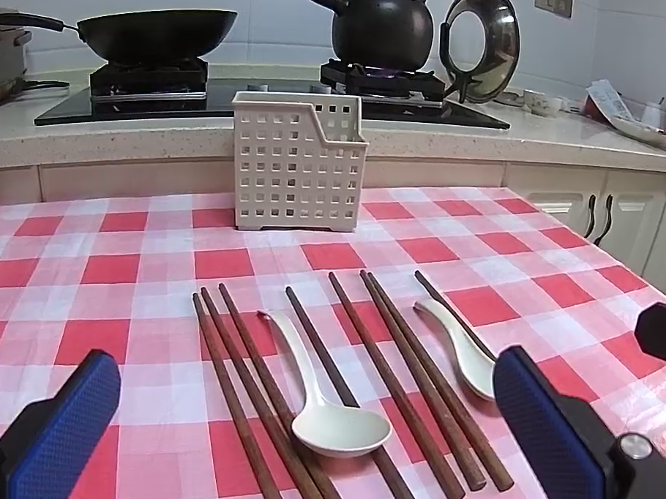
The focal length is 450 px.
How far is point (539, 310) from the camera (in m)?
0.39
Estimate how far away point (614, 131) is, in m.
1.03
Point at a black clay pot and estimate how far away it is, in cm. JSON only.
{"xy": [383, 27], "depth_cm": 79.1}
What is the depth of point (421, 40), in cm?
81.7
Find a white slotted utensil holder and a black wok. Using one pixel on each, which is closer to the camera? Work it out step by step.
White slotted utensil holder: at (298, 143), depth: about 47.4 cm
Black wok: at (156, 34), depth: about 66.8 cm
Compare the depths: 47.4 < 66.8
Answer: white slotted utensil holder
